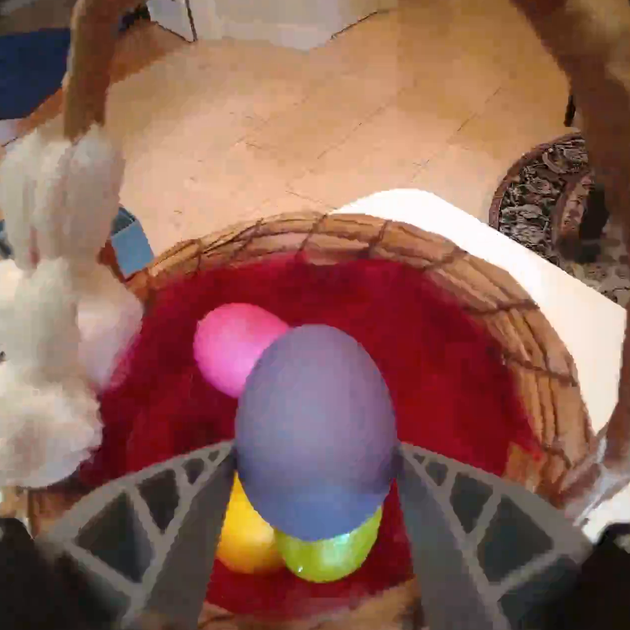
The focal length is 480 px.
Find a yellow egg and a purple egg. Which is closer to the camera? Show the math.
Yellow egg: at (248, 550), depth ≈ 16.7 cm
Purple egg: at (315, 429), depth ≈ 10.9 cm
Compare the depths: 10.9 < 16.7
Closer to the camera: purple egg
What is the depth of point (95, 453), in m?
0.187
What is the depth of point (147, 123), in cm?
235.2
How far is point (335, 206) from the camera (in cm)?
176.7
